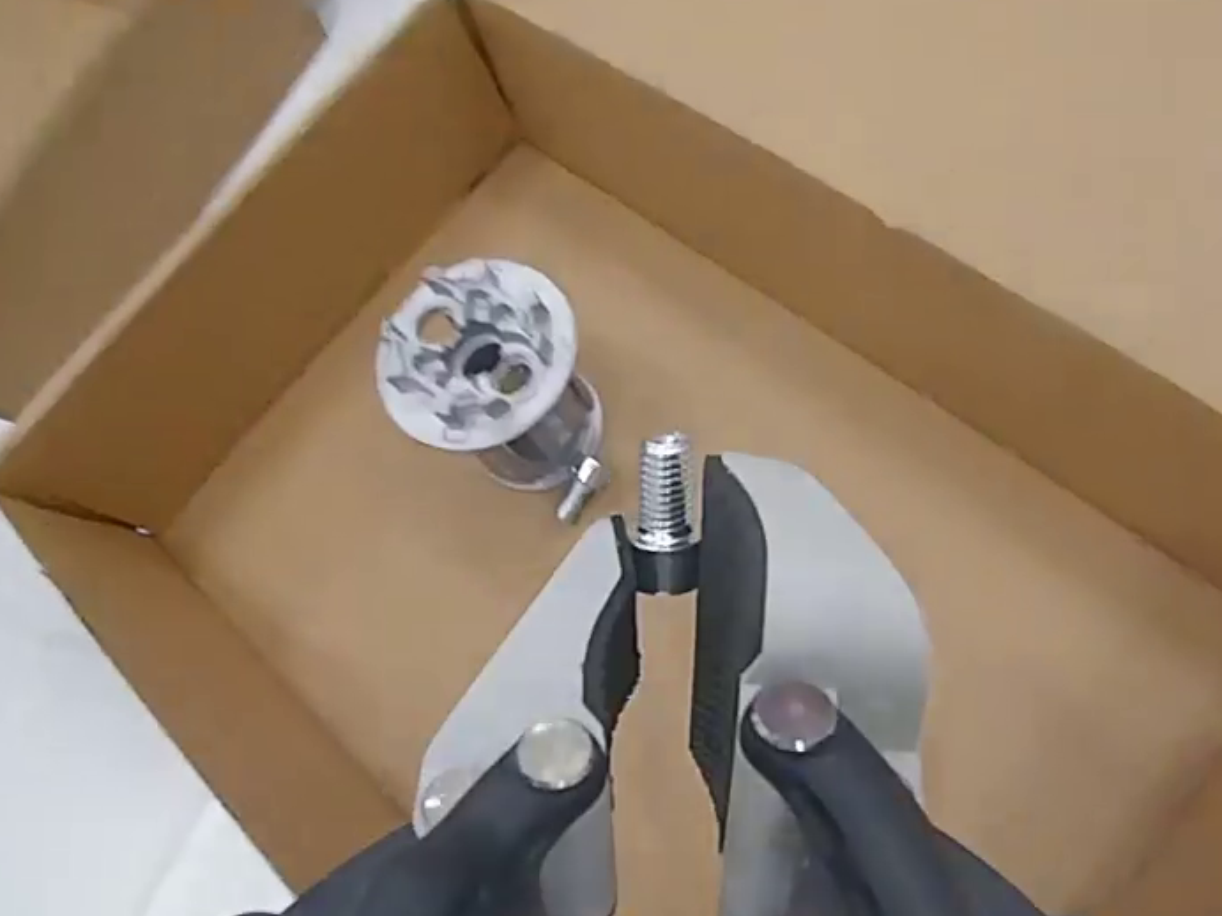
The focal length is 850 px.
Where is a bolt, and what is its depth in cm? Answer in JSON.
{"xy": [664, 515], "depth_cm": 11.8}
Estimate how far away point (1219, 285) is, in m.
0.178
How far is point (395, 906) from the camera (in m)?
0.071
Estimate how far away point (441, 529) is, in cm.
27.3
